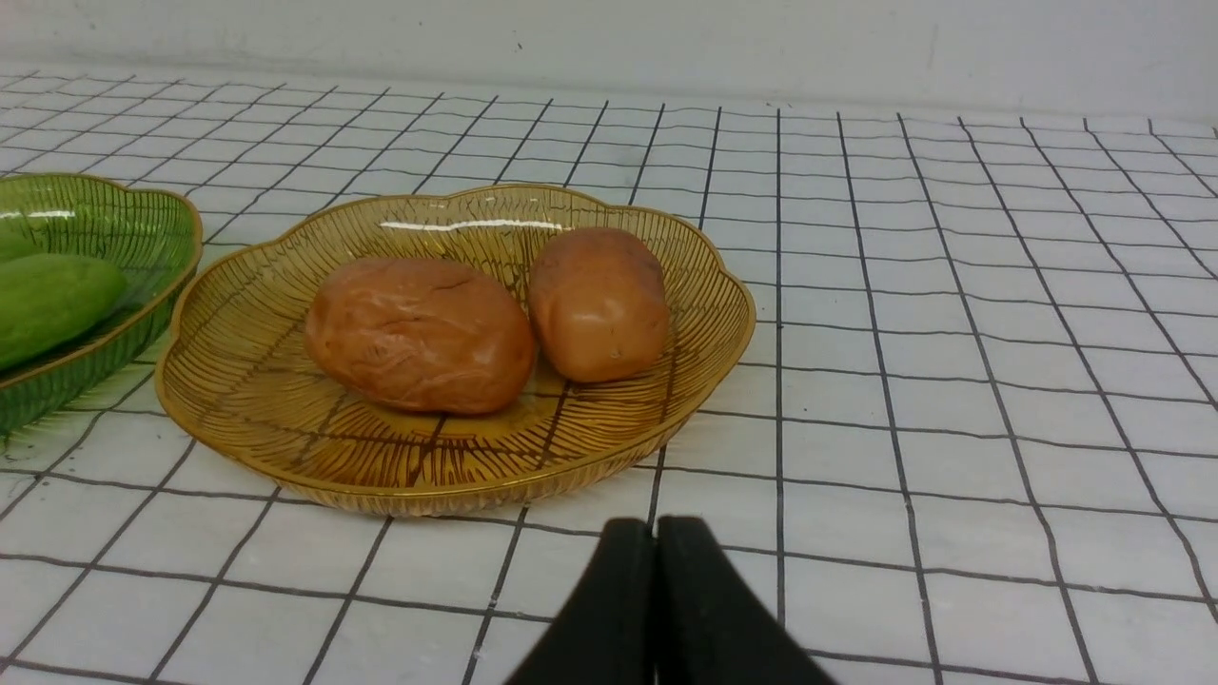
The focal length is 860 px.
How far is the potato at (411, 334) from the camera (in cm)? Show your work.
Actual size ≈ 9.2 cm
Edge pixels: (304, 328), (534, 342)
Apparent size = √((534 - 304)² + (342 - 328)²) = 230 px
Distance = focal length × actual size / apparent size = 860 × 9.2 / 230 = 34.4 cm
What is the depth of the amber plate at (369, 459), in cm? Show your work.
Actual size ≈ 24.2 cm
Edge pixels: (156, 381), (755, 321)
Apparent size = √((755 - 156)² + (381 - 321)²) = 602 px
Distance = focal length × actual size / apparent size = 860 × 24.2 / 602 = 34.6 cm
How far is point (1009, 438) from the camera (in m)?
0.366
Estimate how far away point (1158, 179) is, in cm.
59.6
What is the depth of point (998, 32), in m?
0.669
